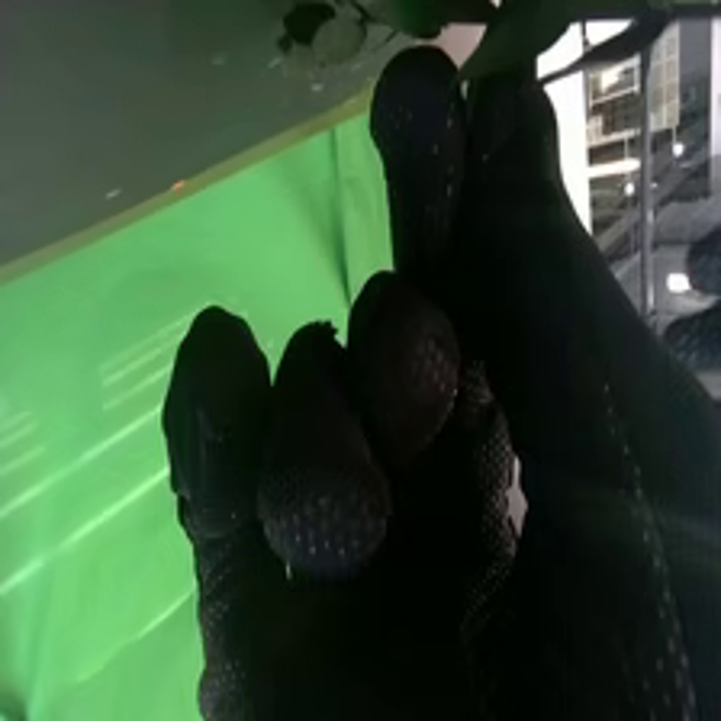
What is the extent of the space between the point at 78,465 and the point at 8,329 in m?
0.258

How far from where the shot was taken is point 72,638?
3.520 ft

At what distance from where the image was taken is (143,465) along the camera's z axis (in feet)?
3.627

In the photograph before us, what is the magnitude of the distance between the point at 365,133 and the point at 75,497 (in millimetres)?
1116

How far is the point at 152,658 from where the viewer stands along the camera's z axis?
117.5cm

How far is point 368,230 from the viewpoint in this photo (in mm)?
1340

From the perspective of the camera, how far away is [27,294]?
0.925 metres

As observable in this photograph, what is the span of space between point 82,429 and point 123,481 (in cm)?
13.7

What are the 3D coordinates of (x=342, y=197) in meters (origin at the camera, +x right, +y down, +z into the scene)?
(-0.075, -0.317, 1.282)

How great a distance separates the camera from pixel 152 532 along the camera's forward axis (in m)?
1.146

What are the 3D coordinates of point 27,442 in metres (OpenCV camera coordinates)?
(-0.920, 0.130, 0.985)

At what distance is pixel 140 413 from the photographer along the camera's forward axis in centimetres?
108.2

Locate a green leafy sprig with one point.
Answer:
(519, 30)

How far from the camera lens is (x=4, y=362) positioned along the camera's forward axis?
937 mm

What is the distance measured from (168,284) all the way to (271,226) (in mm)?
324
